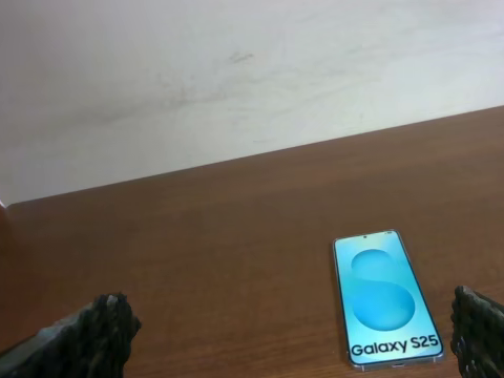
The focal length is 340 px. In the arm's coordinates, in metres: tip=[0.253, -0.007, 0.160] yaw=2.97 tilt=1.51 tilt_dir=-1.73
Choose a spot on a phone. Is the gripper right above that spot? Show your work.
Phone: pixel (394, 340)
Spot straight below the gripper: below the image
Offset right in the image ≈ 0.047 m
Offset up in the image ≈ 0.100 m
Image right, in the arm's axes = (cos(yaw), sin(yaw)) = (cos(2.97), sin(2.97)) = (-0.985, 0.171)
Image up, in the arm's axes = (-sin(yaw), cos(yaw)) = (-0.171, -0.985)
Move = offset right × image right + offset up × image up = 0.047 × (-0.985, 0.171) + 0.100 × (-0.171, -0.985) = (-0.063, -0.090) m
New position = tip + move = (0.253, -0.007) + (-0.063, -0.090) = (0.190, -0.097) m
Distance to move = √((-0.063)² + (-0.090)²) = 0.110 m
Lined up (within 0.02 m)? 0.110 ≥ 0.02, so no
